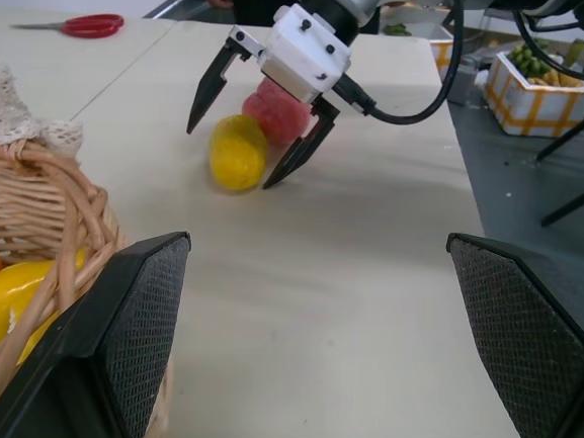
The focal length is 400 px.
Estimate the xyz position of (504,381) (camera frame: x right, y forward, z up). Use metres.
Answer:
(0.041, 0.077, -0.031)

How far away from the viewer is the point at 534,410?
0.224 ft

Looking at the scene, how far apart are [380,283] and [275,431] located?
0.110 m

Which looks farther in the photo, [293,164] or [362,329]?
[293,164]

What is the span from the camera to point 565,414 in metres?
0.062

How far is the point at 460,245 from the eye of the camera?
3.76 inches

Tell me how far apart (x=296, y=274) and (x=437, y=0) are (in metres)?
0.214

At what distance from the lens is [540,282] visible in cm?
7.0

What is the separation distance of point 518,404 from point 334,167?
284 millimetres

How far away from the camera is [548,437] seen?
0.065 metres

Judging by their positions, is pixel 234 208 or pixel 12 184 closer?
pixel 12 184

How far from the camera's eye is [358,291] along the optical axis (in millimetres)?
247

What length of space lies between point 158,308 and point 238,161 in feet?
0.746

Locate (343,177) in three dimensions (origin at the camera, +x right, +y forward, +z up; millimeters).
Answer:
(43, 335, 35)

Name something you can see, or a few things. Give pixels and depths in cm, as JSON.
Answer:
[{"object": "pink peach", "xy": [276, 109], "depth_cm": 33.6}]

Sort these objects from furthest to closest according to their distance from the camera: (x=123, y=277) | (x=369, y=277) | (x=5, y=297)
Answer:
(x=369, y=277) > (x=5, y=297) > (x=123, y=277)

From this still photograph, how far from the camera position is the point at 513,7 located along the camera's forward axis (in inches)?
12.04

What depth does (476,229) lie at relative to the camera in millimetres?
296
